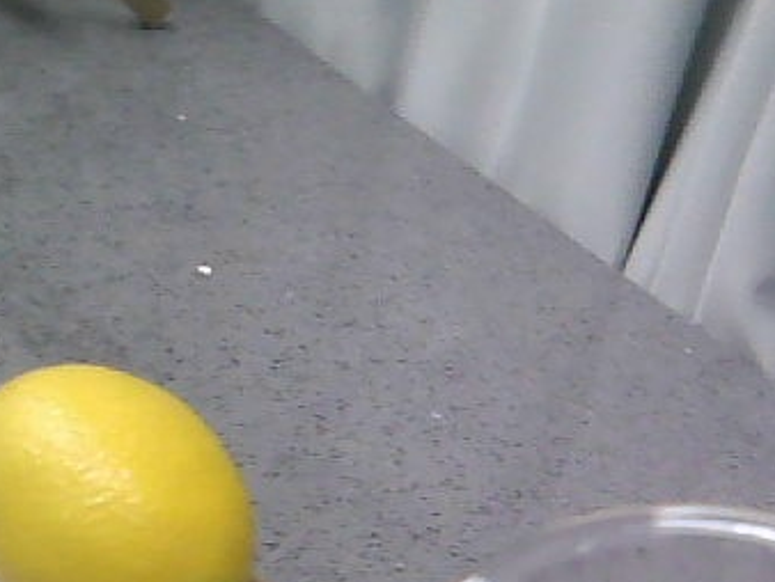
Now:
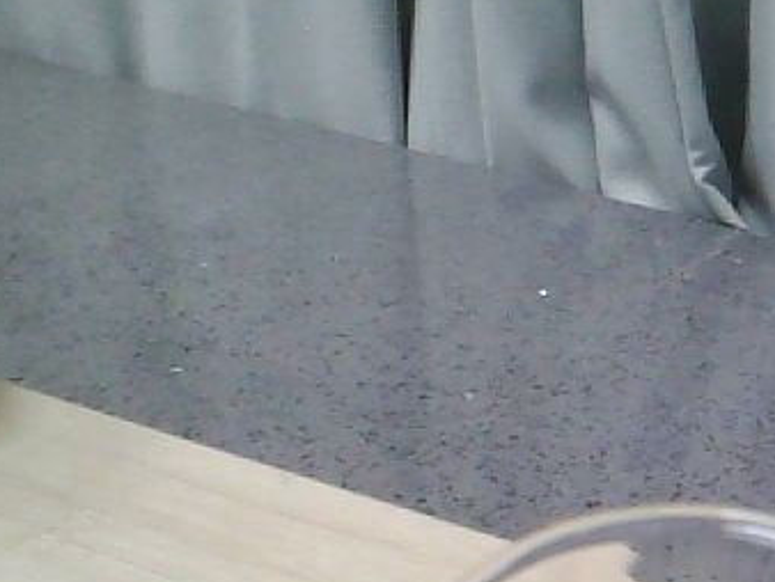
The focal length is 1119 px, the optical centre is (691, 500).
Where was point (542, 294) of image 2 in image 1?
hidden
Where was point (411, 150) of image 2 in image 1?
[626, 277]
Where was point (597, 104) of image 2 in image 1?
out of view
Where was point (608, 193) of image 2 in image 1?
out of view
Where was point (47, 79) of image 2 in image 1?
[315, 80]
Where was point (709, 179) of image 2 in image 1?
out of view
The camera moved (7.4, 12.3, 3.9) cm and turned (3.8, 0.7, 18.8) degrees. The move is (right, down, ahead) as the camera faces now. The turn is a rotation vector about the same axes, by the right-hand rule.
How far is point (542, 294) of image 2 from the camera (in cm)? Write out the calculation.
In image 1: hidden, so can't triangulate
Estimated depth ≈ 45.5 cm
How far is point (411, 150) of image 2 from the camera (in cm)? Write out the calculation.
In image 1: (626, 277)
Lens distortion: small
Without the rotation = (626, 277) rotated by (-3.8, -0.7, -18.8) degrees = (557, 386)
Disparity in y = 386 − 150 = 236 px
Pixels from centre = 386 − 500 = -114 px
Depth = (focal length × move down − pixels from centre × move ahead) / disparity = (1119 × 12.3 − (-114) × 3.9) / 236 = (13763.7 − (-444.6)) / 236 = 14208.3 / 236 = 60.2 cm
